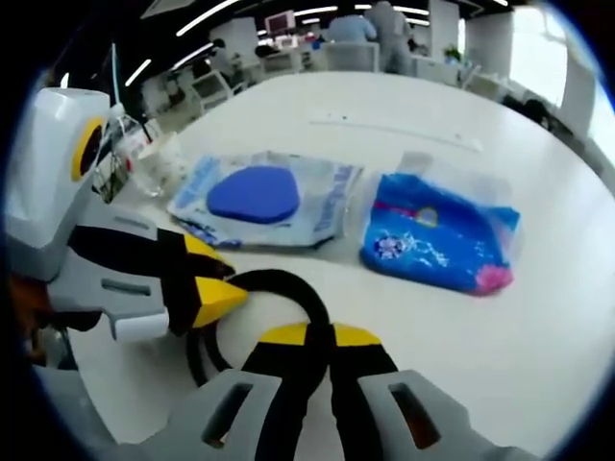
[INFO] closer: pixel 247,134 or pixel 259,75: pixel 247,134
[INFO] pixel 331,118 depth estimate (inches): 12
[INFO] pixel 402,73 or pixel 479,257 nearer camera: pixel 479,257
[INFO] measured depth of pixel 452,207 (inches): 5
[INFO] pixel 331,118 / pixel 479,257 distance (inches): 12
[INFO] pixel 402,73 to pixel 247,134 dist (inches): 94
